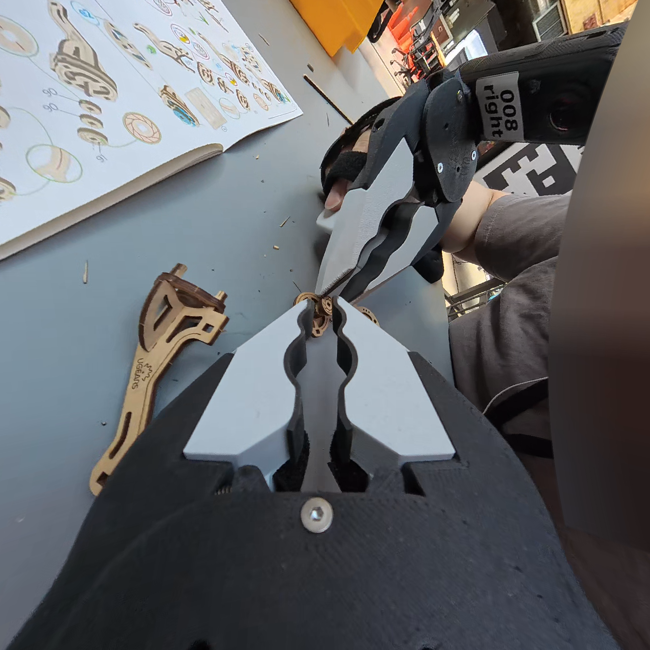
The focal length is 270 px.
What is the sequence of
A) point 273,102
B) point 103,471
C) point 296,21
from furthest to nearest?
point 296,21 > point 273,102 > point 103,471

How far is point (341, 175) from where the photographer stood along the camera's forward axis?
17.4cm

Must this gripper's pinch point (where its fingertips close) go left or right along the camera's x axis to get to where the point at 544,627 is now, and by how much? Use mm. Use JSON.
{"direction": "right", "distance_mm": 31}

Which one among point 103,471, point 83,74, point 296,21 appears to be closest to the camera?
point 103,471

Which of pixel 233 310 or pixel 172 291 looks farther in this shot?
pixel 233 310

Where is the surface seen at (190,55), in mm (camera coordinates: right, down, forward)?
(-89, -177, 179)

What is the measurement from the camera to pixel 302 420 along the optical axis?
0.081 m

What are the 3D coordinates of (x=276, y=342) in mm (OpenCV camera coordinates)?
(-18, 6, 101)

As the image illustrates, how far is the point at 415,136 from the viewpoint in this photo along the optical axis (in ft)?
0.533

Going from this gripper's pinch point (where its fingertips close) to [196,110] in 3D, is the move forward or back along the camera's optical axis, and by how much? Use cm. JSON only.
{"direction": "forward", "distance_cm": 2.1}

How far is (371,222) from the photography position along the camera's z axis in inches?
6.25

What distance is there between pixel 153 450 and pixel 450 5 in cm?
756.7

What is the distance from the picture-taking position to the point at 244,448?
6.5 cm

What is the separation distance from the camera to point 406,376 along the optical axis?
0.085 m

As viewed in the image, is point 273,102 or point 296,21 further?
point 296,21

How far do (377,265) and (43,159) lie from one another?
0.160 metres

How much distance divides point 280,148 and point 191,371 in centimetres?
20.5

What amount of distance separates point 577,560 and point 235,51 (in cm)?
47.7

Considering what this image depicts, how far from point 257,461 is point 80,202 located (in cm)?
11.8

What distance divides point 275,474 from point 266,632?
0.097 meters

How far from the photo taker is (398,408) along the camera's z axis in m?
0.075

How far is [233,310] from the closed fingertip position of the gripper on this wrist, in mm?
50

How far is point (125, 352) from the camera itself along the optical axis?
107mm

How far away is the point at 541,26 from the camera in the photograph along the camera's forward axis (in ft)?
14.874

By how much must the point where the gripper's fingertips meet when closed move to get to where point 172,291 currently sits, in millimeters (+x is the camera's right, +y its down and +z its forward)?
(-59, 2, -47)

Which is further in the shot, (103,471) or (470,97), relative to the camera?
(470,97)

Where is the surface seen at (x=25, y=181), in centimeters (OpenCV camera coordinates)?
(-10.6, -5.1, 9.7)
